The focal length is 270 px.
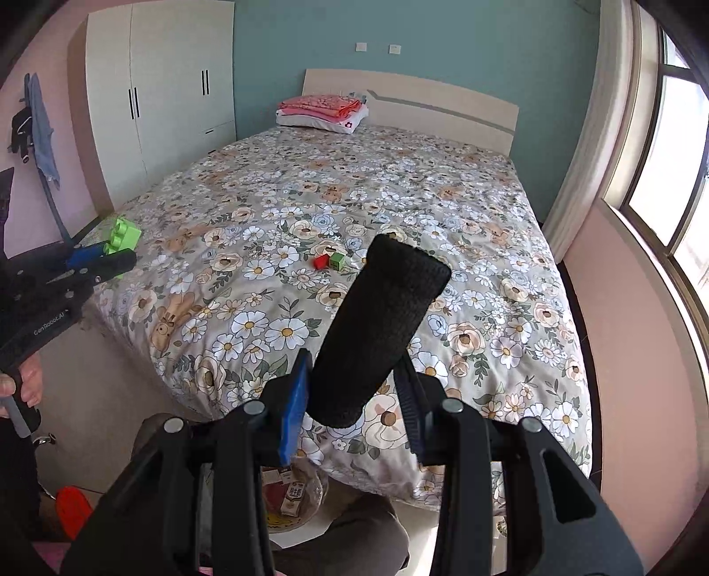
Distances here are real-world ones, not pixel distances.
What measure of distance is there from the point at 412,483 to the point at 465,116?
7.416 ft

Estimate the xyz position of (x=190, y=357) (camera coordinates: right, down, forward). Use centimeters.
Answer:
(-32.2, 13.5, 46.6)

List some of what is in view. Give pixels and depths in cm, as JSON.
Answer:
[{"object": "flowered bed", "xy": [488, 213], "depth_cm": 97.5}, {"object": "black roll", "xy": [377, 332], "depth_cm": 9.9}]

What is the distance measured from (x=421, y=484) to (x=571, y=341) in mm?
520

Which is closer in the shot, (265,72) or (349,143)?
(349,143)

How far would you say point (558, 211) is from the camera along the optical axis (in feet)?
5.226

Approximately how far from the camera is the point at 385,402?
16.62 inches

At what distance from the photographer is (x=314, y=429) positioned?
0.404 m

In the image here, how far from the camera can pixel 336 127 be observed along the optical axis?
169.7 cm

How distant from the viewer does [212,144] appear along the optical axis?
2.245 m

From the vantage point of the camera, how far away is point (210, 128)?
2.114 metres

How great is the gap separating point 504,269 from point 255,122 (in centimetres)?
278.9

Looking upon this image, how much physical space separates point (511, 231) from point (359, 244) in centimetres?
61.6

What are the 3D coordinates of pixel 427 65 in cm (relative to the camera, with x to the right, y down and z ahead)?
(59.7, -176.6, 152.7)

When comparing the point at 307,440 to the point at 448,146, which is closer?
the point at 307,440

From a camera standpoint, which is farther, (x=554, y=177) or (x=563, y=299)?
(x=554, y=177)

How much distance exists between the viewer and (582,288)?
1.308m

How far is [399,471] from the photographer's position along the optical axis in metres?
0.364
